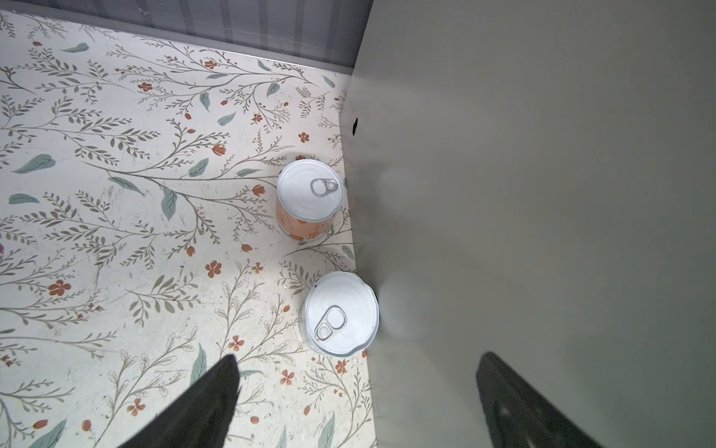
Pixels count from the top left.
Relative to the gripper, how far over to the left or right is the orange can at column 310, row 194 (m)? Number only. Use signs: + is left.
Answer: 0.051
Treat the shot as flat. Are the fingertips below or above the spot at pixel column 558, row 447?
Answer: above
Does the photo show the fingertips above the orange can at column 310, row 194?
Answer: no
